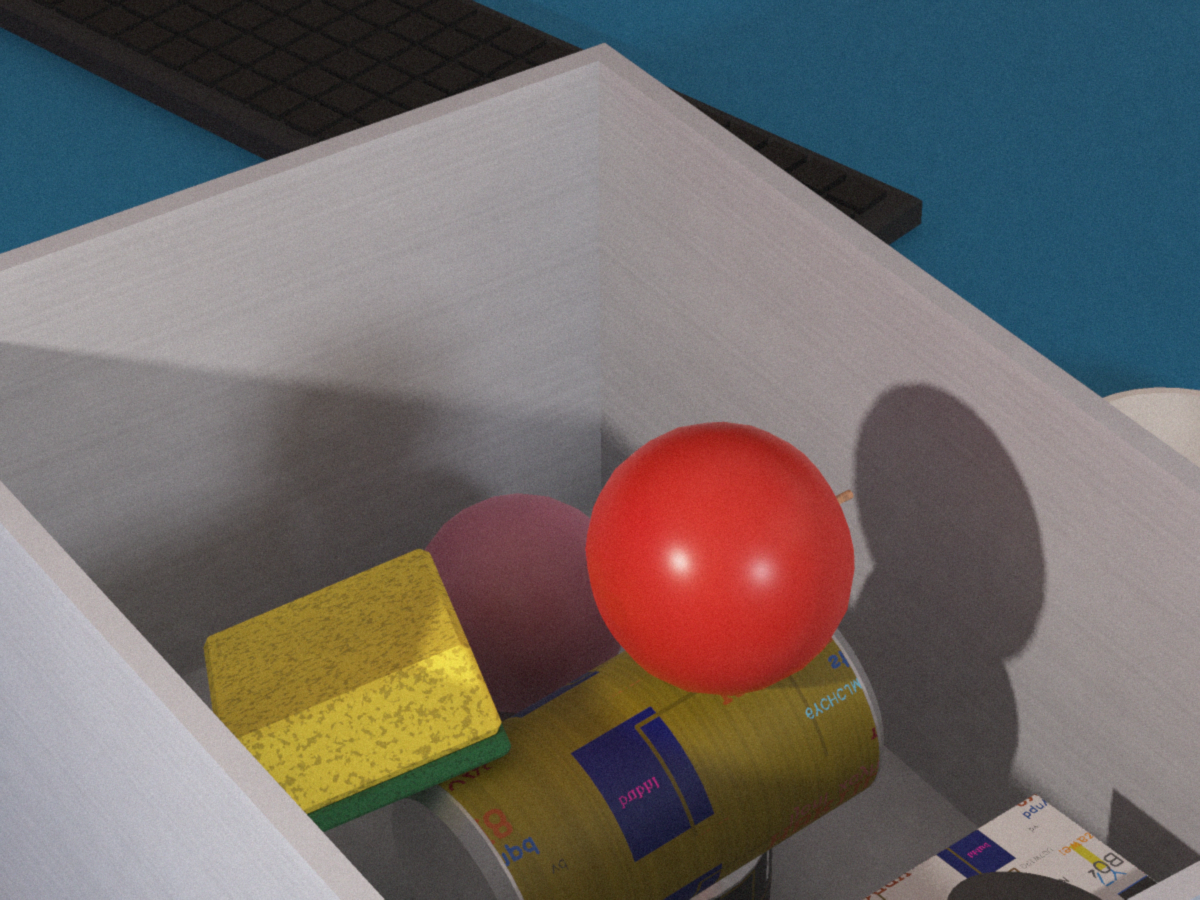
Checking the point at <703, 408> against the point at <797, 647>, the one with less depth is the point at <797, 647>.
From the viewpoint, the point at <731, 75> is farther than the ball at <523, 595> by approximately 36 centimetres.
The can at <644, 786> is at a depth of 88 centimetres.
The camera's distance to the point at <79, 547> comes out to 100 centimetres.
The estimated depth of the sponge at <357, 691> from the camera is 86 centimetres.
